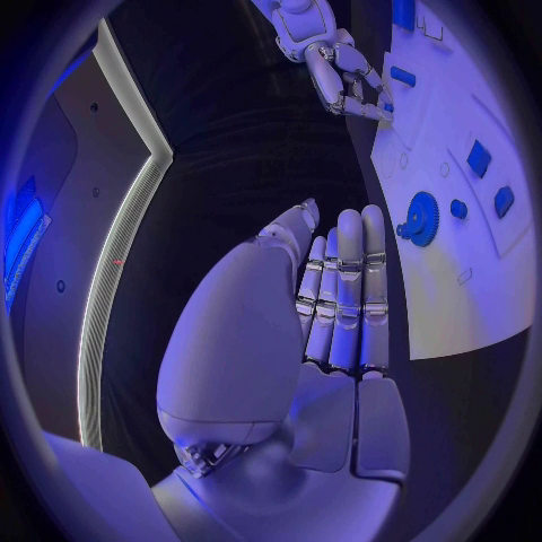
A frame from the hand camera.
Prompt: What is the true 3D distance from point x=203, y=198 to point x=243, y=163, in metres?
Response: About 0.321 m apart.

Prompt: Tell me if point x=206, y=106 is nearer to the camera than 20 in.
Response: no

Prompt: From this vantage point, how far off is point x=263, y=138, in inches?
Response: Roughly 36.5 in from the viewpoint.

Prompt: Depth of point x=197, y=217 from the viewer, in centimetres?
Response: Its depth is about 88.0 cm.

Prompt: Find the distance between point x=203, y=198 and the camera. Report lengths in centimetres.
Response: Somewhere near 91.0 cm.

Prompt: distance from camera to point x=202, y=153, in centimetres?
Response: Point x=202, y=153 sits about 105.7 cm away.

